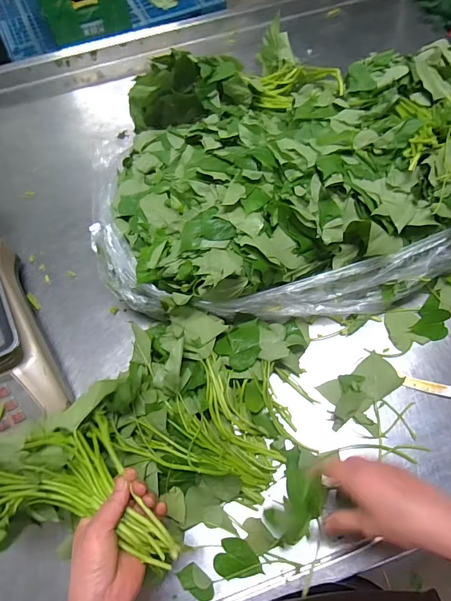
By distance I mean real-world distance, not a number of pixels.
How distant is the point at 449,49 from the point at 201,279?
527 mm

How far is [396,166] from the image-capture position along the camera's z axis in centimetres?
52.4

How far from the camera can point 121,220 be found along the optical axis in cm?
59.3

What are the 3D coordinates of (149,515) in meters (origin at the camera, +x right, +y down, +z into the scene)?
(-0.077, 0.219, 0.369)

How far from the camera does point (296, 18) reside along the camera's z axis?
96.3 centimetres

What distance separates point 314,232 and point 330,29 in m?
0.714

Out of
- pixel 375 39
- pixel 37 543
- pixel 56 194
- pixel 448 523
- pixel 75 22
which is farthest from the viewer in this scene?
pixel 75 22

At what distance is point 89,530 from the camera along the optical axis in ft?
1.097

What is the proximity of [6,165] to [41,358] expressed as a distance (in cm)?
47.2

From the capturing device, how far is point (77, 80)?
0.904 meters

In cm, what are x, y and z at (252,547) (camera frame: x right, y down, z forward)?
(3.4, 31.0, 44.9)

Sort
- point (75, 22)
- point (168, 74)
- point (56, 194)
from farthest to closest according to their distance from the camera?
point (75, 22)
point (56, 194)
point (168, 74)

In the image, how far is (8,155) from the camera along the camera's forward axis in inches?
31.74

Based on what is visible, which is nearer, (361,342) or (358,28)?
(361,342)

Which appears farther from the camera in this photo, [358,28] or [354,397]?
[358,28]

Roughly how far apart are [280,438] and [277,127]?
1.634 ft

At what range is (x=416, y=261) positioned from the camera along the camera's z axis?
53.9cm

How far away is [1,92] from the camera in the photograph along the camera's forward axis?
0.893 metres

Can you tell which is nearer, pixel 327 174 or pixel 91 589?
pixel 91 589

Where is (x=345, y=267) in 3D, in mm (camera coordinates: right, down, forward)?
(166, -43, 531)

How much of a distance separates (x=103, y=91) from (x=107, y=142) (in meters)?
0.200

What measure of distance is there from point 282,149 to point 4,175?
558 millimetres

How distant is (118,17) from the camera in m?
1.840
